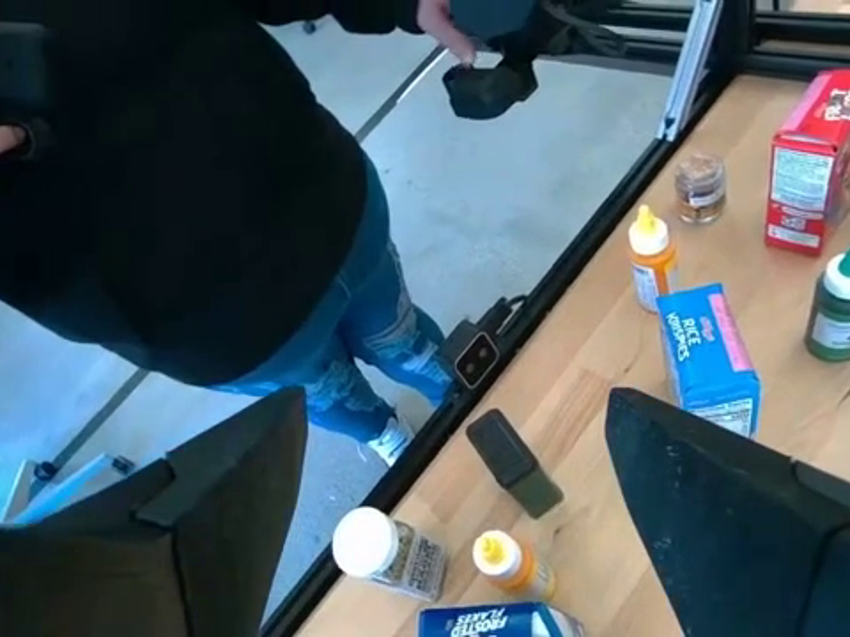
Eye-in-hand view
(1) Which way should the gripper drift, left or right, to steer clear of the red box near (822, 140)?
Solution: left
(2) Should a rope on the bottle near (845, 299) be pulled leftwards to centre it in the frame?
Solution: yes
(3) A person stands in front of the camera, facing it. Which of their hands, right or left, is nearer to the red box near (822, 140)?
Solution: left
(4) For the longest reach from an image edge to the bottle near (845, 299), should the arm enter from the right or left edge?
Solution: left
